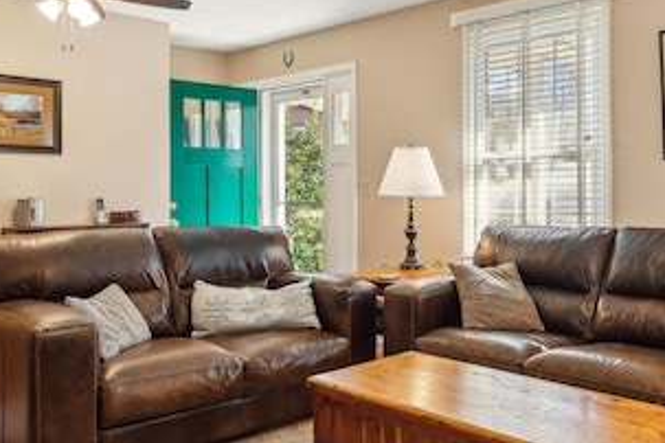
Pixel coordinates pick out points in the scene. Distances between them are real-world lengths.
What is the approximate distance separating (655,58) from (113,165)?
3842 mm

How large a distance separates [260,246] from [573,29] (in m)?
2.28

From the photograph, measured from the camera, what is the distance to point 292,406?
131 inches

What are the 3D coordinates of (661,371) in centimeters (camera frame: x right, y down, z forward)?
(124, 56, 252)

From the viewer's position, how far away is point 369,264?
5.41 meters

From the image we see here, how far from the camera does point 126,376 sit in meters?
2.79

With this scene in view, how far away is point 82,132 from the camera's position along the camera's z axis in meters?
5.19

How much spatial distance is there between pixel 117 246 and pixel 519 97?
101 inches

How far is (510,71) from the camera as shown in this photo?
14.4ft

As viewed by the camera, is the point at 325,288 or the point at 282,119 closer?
the point at 325,288

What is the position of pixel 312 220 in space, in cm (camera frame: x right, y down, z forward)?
(-16, -1, 633)

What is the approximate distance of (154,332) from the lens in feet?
11.3

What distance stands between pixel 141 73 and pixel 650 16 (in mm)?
3686

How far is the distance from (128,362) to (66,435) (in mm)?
350

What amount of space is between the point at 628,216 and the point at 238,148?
12.2ft

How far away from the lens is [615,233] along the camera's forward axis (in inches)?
133

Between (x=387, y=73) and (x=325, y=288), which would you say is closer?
(x=325, y=288)

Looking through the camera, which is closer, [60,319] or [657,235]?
[60,319]

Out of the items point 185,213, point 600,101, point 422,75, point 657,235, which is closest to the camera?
point 657,235

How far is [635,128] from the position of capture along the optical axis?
3.81 m

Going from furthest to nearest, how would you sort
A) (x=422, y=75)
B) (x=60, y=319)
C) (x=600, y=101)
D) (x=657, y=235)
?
1. (x=422, y=75)
2. (x=600, y=101)
3. (x=657, y=235)
4. (x=60, y=319)

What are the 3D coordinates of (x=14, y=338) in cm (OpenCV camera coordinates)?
(-119, 44, 271)

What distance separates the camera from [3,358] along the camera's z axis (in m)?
2.83
